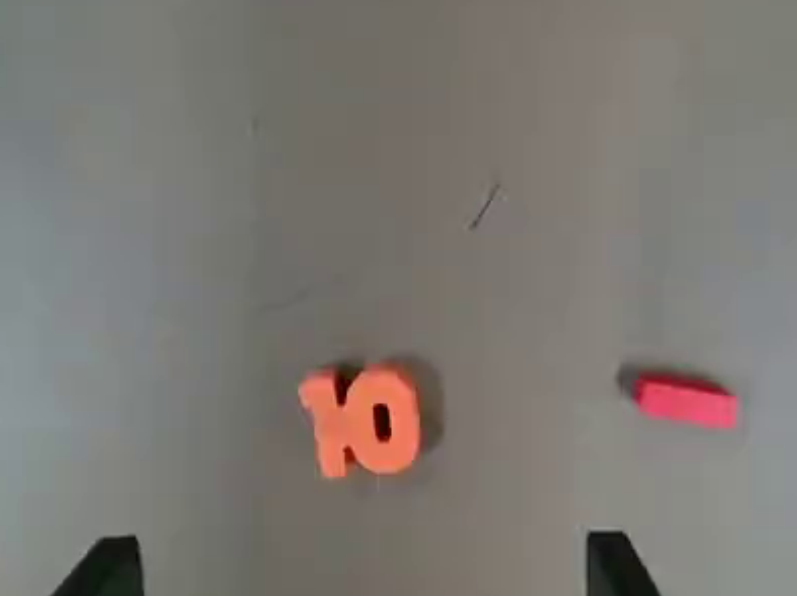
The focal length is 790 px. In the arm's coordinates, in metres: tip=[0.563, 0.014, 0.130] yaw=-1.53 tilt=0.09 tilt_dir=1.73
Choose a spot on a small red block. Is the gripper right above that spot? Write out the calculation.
Small red block: at (666, 396)
Where the gripper would land: (422, 377)
Gap right in the picture ≈ 0.083 m
Gap up in the picture ≈ -0.002 m
Picture right, in the arm's axes = (cos(yaw), sin(yaw)) = (cos(-1.53), sin(-1.53)) = (0.041, -0.999)
Picture up, in the arm's axes = (-sin(yaw), cos(yaw)) = (0.999, 0.041)
Move = gap right × picture right + gap up × picture up = 0.083 × (0.041, -0.999) + (-0.002) × (0.999, 0.041) = (0.001, -0.083) m
Target = tip + move = (0.563, 0.014) + (0.001, -0.083) = (0.564, -0.069) m
Distance to move = √(0.001² + (-0.083)²) = 0.083 m
Lined up (within 0.02 m)? 0.083 ≥ 0.02, so no
